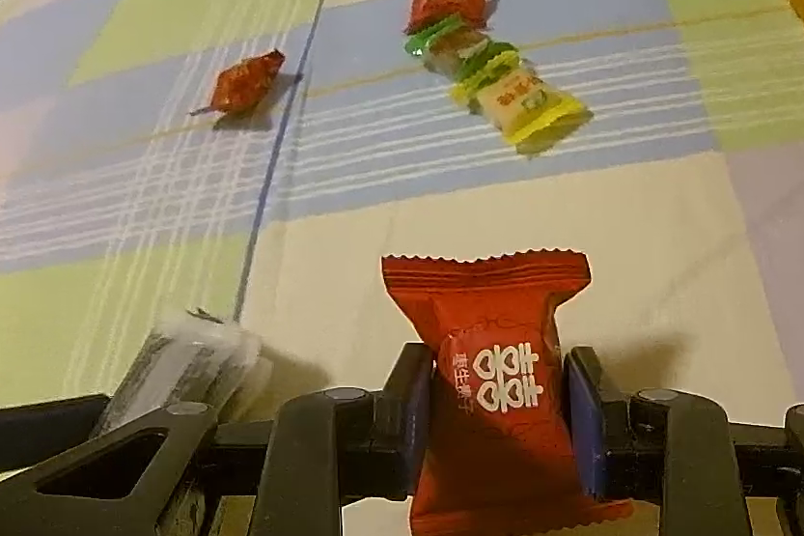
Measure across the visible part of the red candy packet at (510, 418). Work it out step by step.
Real span ≈ 5.4 cm
Edges: (493, 258), (523, 534)
Span in the image = √((523 - 493)² + (534 - 258)²) = 278 px
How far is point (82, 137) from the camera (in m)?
0.35
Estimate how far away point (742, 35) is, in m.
0.27
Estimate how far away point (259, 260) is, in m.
0.26
